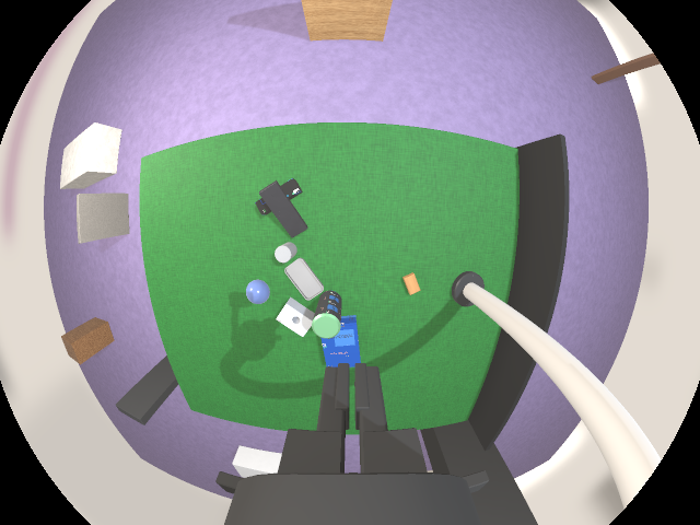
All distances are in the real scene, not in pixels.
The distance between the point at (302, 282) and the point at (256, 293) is 0.11 meters.
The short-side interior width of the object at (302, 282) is 0.05 meters.
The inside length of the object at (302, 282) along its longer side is 0.09 meters.
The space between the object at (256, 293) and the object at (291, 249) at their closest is 0.07 meters.
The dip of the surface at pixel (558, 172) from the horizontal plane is 88 degrees.
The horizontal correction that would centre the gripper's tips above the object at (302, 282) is 0.11 meters.
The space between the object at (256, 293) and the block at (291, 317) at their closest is 0.04 meters.
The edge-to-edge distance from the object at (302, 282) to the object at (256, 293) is 0.05 meters.
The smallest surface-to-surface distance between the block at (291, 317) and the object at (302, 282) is 0.02 meters.
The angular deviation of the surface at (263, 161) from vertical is 90 degrees.
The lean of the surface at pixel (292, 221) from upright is 63 degrees.
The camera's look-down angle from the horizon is 78 degrees.
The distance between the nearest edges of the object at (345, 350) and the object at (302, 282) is 0.06 meters.
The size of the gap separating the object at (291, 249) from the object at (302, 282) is 0.01 meters.
